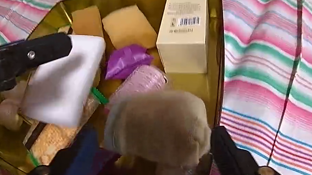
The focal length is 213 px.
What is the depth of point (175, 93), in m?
0.147
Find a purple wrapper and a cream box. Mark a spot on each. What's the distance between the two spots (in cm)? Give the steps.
Purple wrapper: pixel (124, 60), depth ≈ 22.3 cm
Cream box: pixel (183, 38), depth ≈ 20.6 cm
Gap across the image ≈ 6.3 cm
Depth gap = 22.3 - 20.6 = 1.7 cm
Distance = sqrt(gap across the image^2 + depth gap^2) = sqrt(6.3^2 + 1.7^2) = 6.5 cm
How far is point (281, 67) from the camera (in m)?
0.217
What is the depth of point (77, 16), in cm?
24.7
